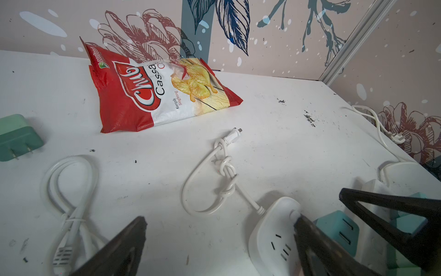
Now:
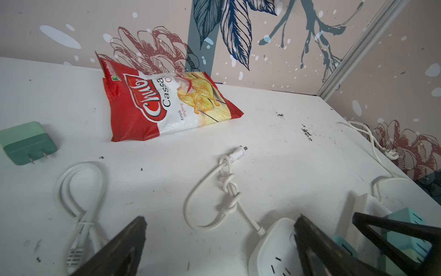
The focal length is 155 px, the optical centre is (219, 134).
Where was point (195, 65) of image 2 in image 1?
[191, 51]
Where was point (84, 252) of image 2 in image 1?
[74, 251]
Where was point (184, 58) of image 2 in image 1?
[178, 44]
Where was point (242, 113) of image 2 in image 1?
[241, 100]
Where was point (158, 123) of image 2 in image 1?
[151, 112]
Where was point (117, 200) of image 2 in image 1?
[110, 195]
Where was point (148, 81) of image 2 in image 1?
[139, 68]
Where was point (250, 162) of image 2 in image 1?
[251, 150]
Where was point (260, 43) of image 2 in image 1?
[259, 25]
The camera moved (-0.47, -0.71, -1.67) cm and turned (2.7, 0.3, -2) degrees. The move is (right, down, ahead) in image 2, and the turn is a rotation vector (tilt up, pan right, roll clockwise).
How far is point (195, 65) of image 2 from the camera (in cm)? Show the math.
In image 1: (191, 51)
Lens distortion: small, but non-square pixels can throw off triangulation
Estimated depth: about 48.3 cm
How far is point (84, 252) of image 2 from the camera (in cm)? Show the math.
In image 1: (74, 251)
Lens distortion: small, but non-square pixels can throw off triangulation
Estimated depth: about 16.2 cm
